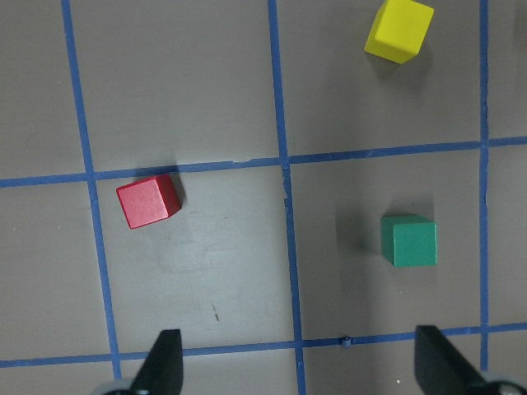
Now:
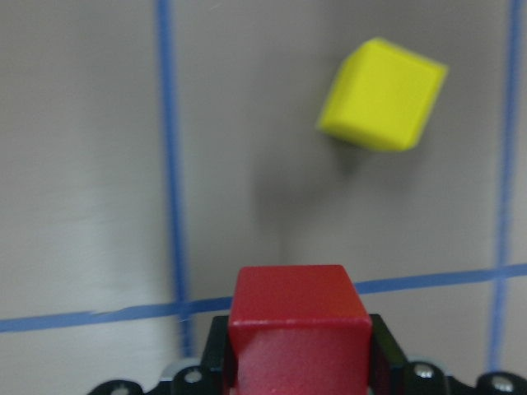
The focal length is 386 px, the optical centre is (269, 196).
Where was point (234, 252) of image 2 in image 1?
[312, 122]
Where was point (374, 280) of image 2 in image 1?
[404, 144]
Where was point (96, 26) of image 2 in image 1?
out of view
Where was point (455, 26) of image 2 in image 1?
out of view
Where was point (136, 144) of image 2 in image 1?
[255, 50]
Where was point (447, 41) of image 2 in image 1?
out of view
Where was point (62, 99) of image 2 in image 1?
[213, 23]
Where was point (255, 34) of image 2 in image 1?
out of view
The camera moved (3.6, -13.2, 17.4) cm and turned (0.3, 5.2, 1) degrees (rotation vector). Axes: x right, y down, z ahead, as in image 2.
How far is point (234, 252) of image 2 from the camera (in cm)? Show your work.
In image 1: (312, 122)
Lens distortion: small
Corrected for the turn = (312, 122) rotated by (-0.3, -5.2, -1) degrees = (276, 124)
Disparity in y = 124 - 252 = -128 px
Pixels from centre = 124 - 196 = -72 px
Depth = (focal length * move down - pixels from centre * move ahead) / disparity = (386 * (-13.2) - (-72) * 17.4) / (-128) = (-5095.2 - (-1252.8)) / (-128) = -3842.4 / (-128) = 30.0 cm
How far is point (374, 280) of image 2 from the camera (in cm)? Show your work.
In image 1: (404, 144)
Lens distortion: small
Corrected for the turn = (404, 144) rotated by (-0.3, -5.2, -1) degrees = (365, 145)
Disparity in y = 145 - 280 = -135 px
Pixels from centre = 145 - 196 = -51 px
Depth = (focal length * move down - pixels from centre * move ahead) / disparity = (386 * (-13.2) - (-51) * 17.4) / (-135) = (-5095.2 - (-887.4)) / (-135) = -4207.8 / (-135) = 31.2 cm
